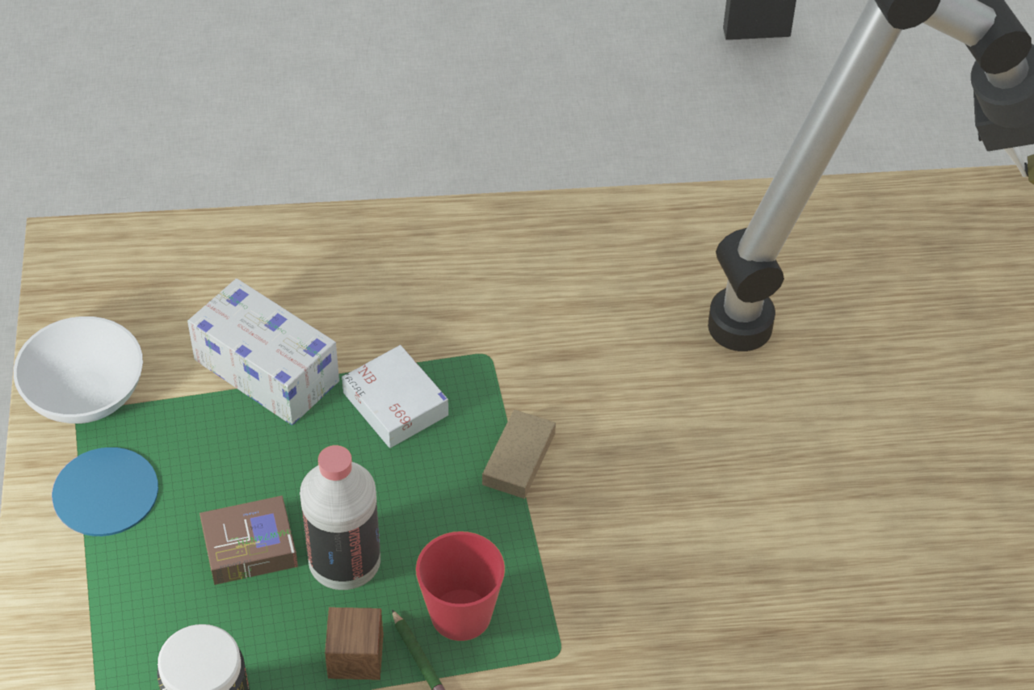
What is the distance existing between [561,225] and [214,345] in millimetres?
422

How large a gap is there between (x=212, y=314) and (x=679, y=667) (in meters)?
0.598

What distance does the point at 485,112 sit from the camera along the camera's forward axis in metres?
3.319

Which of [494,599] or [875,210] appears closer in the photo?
[494,599]

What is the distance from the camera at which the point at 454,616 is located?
1.871 meters

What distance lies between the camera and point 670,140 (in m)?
3.284

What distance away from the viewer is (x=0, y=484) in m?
2.849

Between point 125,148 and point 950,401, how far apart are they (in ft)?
5.317

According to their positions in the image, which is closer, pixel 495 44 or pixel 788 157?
pixel 788 157

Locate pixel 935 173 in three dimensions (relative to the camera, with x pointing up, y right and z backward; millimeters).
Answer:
(195, 476, -2311)

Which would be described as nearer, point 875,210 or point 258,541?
point 258,541

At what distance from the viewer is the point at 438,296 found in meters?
2.187

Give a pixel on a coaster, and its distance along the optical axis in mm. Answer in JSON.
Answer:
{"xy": [105, 491], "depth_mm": 2018}

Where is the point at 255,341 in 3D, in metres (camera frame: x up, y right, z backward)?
(0.004, -0.265, -2.060)

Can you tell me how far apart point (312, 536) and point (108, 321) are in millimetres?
367

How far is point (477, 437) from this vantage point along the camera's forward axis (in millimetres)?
2071

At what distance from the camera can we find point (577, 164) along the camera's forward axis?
3249 millimetres

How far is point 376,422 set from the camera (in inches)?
80.99
